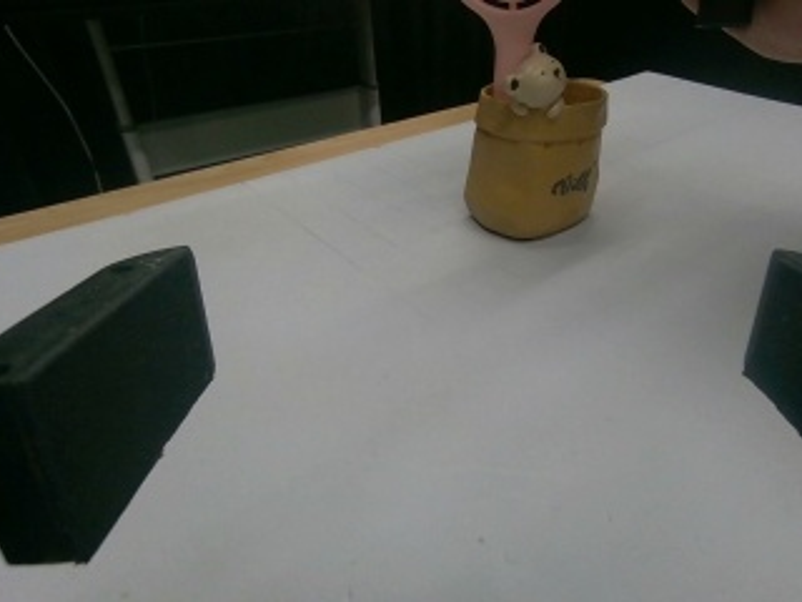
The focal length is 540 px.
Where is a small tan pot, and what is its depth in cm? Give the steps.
Location: (535, 159)
Edge pixels: (472, 149), (597, 164)
Span in the image = √((597 - 472)² + (164 - 149)²) = 126 px
Real span ≈ 7.3 cm
Distance = focal length · real span / span in the image = 540 · 7.3 / 126 = 31.3 cm
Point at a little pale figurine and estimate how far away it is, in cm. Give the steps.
Location: (537, 81)
Edge pixels: (534, 105), (539, 42)
Span in the image = √((539 - 534)² + (105 - 42)²) = 63 px
Real span ≈ 3.3 cm
Distance = focal length · real span / span in the image = 540 · 3.3 / 63 = 28.3 cm
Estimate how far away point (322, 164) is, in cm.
43.1
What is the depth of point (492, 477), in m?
0.19
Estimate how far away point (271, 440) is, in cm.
20.0
